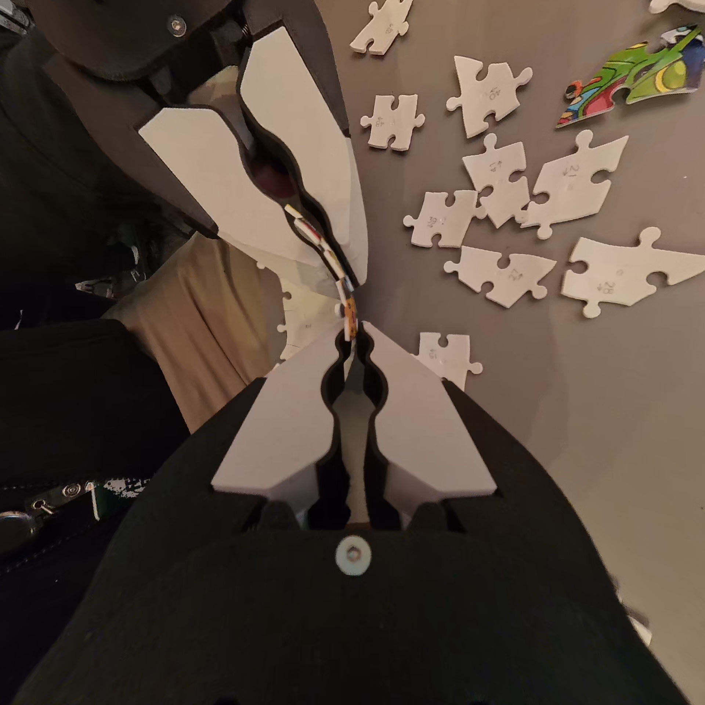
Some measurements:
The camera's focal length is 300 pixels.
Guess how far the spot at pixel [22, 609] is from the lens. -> ~171 mm.
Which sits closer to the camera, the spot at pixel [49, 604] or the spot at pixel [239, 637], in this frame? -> The spot at pixel [239, 637].
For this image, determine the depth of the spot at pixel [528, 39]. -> ~132 mm.
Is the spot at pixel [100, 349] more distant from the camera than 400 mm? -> No.
